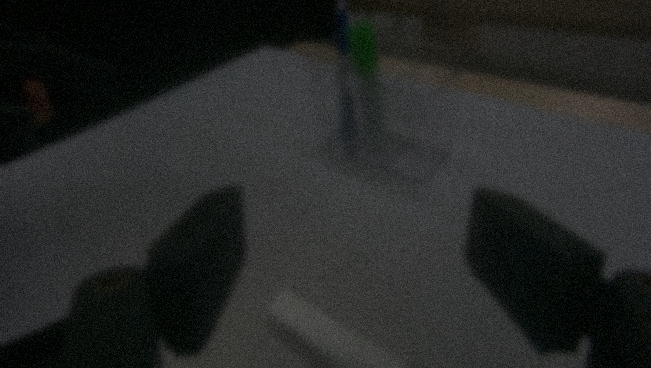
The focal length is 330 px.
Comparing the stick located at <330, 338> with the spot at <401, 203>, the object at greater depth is the spot at <401, 203>.
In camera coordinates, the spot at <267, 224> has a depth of 29cm.
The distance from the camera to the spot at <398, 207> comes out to 28cm.
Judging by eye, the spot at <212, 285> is 7cm from the camera.
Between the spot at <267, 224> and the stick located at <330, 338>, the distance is 13cm.
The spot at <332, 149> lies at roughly 36cm from the camera.
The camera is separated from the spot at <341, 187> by 31cm.
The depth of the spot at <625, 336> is 6cm.
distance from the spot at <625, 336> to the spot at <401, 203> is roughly 23cm
